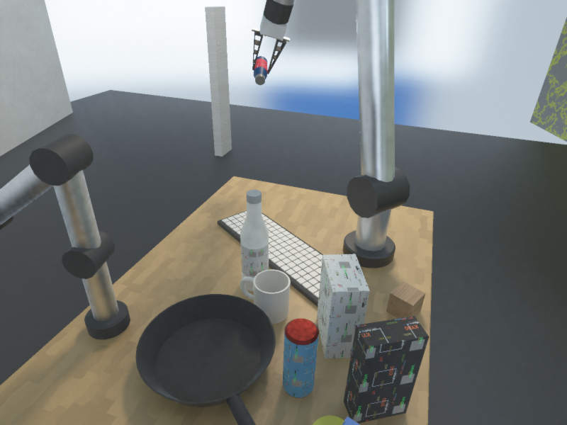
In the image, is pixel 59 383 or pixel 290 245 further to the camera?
pixel 290 245

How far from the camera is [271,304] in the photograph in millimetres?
750

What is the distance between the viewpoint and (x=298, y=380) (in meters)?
0.612

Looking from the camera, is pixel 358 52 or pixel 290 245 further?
pixel 290 245

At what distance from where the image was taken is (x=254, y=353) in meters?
0.709

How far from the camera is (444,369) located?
1.702 meters

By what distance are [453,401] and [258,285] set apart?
123.4 cm

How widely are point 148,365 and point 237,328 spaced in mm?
176

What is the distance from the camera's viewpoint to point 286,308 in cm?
77.9

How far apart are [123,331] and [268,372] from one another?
11.67 inches

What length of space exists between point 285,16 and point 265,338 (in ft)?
2.671

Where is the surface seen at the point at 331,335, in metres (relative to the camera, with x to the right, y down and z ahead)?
(0.084, 0.215, 0.676)

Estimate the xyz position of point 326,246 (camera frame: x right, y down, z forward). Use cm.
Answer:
(11.3, 8.9, 101.7)

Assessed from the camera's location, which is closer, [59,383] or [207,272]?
[59,383]

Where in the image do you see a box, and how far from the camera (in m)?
[341,303], 0.640 m

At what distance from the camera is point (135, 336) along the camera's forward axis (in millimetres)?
740

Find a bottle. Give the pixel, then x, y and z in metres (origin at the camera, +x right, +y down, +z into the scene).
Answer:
[261,70], at (-0.066, -0.422, 1.149)

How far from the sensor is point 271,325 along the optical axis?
71.4cm

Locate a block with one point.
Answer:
(405,301)

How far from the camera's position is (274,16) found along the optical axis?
1019 mm
